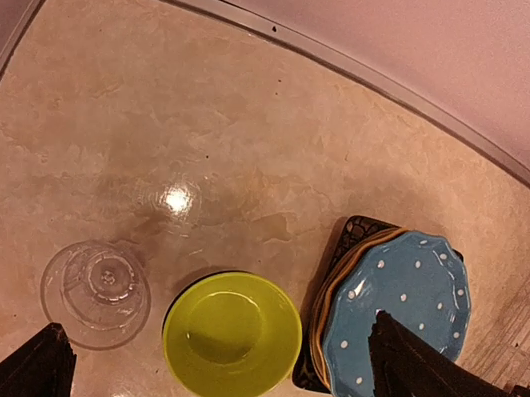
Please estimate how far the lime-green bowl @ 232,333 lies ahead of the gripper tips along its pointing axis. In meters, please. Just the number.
0.139
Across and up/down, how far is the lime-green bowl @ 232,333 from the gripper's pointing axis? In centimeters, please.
1.5 right and 17.8 down
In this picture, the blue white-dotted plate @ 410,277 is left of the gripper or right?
right
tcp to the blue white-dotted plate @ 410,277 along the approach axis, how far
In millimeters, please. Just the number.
166
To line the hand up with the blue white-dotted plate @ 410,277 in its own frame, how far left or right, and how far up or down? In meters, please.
0.198 right and 0.148 down
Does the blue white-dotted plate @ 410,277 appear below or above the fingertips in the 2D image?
above
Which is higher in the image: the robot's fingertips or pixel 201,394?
the robot's fingertips
